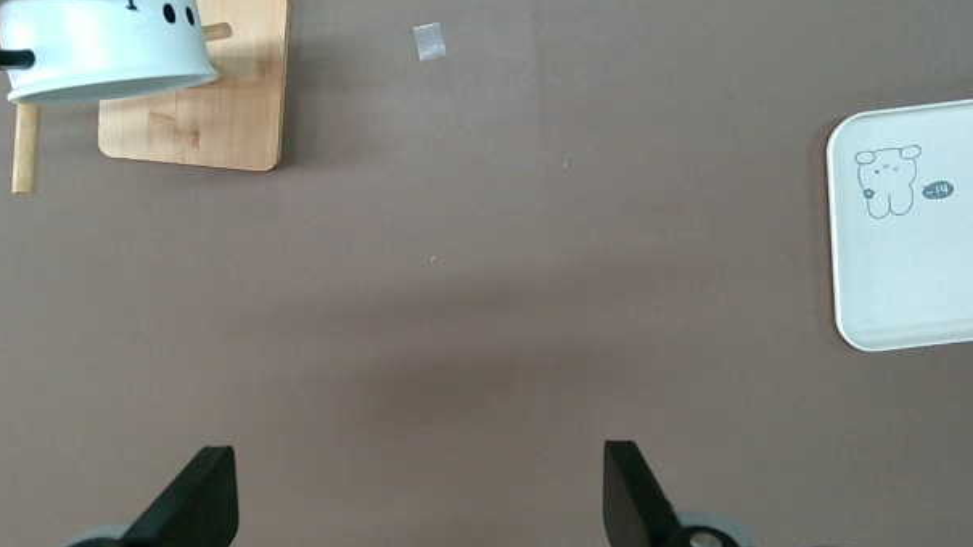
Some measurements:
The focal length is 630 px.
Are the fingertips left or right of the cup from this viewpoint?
right
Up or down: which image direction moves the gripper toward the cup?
up
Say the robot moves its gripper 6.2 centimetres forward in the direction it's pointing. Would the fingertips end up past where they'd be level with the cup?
No
